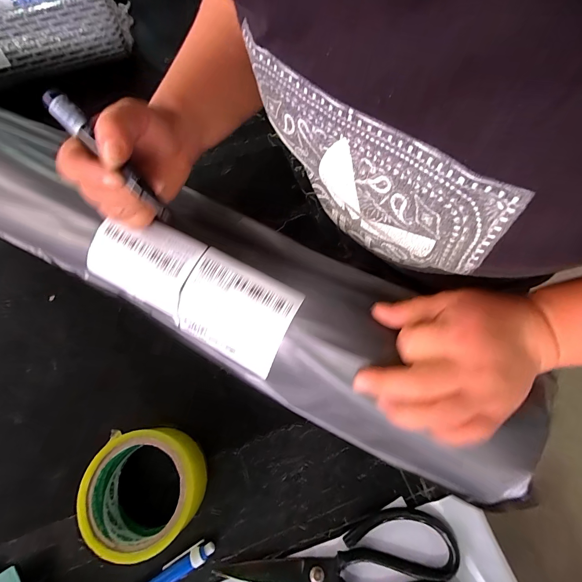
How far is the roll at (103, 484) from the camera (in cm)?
29.2
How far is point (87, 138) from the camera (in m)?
0.232
